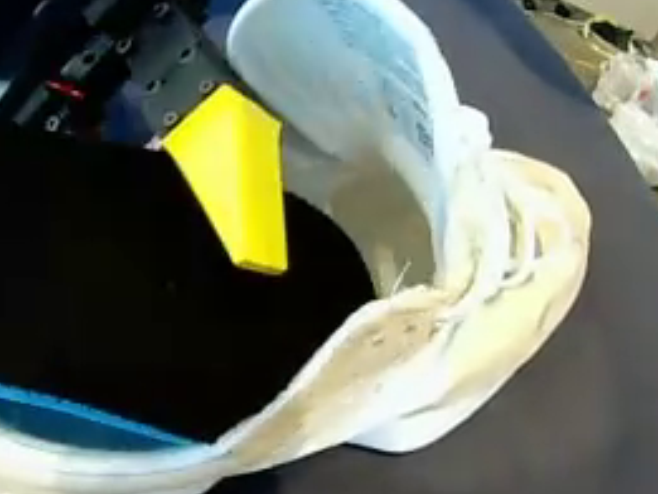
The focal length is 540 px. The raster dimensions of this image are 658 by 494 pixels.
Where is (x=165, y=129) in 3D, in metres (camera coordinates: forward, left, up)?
(0.116, 0.036, 0.028)

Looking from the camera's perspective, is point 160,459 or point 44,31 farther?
point 44,31

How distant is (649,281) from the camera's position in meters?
0.314

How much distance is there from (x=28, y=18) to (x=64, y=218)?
0.094 meters

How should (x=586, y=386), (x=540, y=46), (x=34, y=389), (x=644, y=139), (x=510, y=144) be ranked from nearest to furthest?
1. (x=34, y=389)
2. (x=586, y=386)
3. (x=510, y=144)
4. (x=540, y=46)
5. (x=644, y=139)

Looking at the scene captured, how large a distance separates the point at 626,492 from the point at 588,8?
279.7cm

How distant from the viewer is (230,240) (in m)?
0.106

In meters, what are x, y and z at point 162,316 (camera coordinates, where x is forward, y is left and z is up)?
(0.097, 0.031, -0.013)

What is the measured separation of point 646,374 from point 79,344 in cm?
30.5

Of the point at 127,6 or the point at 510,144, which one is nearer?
the point at 127,6

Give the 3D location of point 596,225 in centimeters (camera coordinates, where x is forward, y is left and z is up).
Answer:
(32.5, -17.8, 2.3)

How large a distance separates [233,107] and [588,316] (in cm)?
24.7

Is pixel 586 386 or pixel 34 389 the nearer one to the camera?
pixel 34 389

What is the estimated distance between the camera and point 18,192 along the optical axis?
80 millimetres

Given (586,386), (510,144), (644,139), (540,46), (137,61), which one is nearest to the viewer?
(137,61)

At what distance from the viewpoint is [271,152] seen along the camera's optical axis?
11.6 centimetres

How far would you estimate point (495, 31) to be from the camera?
17.20 inches

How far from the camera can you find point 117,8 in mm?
130

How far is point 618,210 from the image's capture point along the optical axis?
34.3cm

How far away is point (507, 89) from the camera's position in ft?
1.259

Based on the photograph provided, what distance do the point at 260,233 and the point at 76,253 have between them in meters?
0.037

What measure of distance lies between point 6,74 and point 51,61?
0.055 ft

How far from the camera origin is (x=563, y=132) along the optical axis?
37.3 cm
